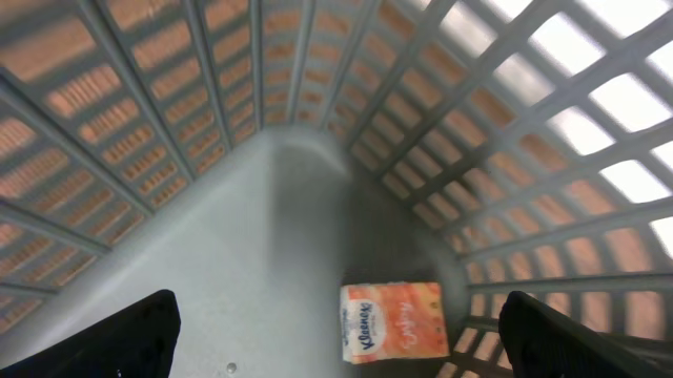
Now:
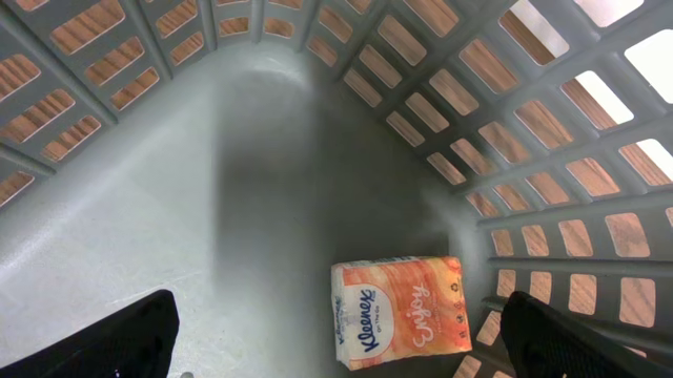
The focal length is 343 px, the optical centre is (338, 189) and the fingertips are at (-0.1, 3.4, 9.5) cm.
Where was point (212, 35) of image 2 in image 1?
[260, 120]
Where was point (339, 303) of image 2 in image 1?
[345, 314]
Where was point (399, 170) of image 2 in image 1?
[395, 218]
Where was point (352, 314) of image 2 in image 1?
[354, 321]
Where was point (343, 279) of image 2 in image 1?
[348, 295]
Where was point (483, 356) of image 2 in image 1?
[458, 362]
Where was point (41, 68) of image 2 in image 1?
[154, 132]
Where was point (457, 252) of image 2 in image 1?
[441, 281]
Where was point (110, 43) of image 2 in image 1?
[196, 116]
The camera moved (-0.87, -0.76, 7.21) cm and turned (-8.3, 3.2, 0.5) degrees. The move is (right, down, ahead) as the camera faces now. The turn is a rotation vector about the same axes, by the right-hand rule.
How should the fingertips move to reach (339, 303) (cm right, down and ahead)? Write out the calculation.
Match in image 1: (345, 314)
Lens distortion: small
With the camera's turn undone = (345, 314) rotated by (8.3, -3.2, -0.5) degrees = (327, 260)
Shift in y = 260 - 303 = -43 px
Pixels from centre = 260 - 189 = 71 px
Depth = (focal length * move down - pixels from centre * move ahead) / shift = (343 * (-0.76) - 71 * 7.21) / (-43) = (-260.68 - 511.91) / (-43) = -772.59 / (-43) = 18.0 cm
Right of the camera = (x - centre x) * depth / focal length = (339 - 338) * 18.0 / 343 = 0.1 cm
Down from the camera = (y - centre y) * depth / focal length = (303 - 189) * 18.0 / 343 = 6.0 cm
Offset = (right, down, depth) - fingertips = (0.1, 6.0, 18.0) - (-0.1, 3.4, 9.5) = (0.2, 2.6, 8.5) cm
Between the fingers? no
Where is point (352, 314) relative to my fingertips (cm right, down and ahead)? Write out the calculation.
Match in image 1: (354, 321)
Lens distortion: small
With the camera's turn undone = (354, 321) rotated by (8.3, -3.2, -0.5) degrees = (335, 266)
Shift in y = 266 - 314 = -48 px
Pixels from centre = 266 - 189 = 77 px
Depth = (focal length * move down - pixels from centre * move ahead) / shift = (343 * (-0.76) - 77 * 7.21) / (-48) = (-260.68 - 555.17) / (-48) = -815.85 / (-48) = 17.0 cm
Right of the camera = (x - centre x) * depth / focal length = (352 - 338) * 17.0 / 343 = 0.7 cm
Down from the camera = (y - centre y) * depth / focal length = (314 - 189) * 17.0 / 343 = 6.2 cm
Offset = (right, down, depth) - fingertips = (0.7, 6.2, 17.0) - (-0.1, 3.4, 9.5) = (0.8, 2.8, 7.5) cm
Between the fingers? no
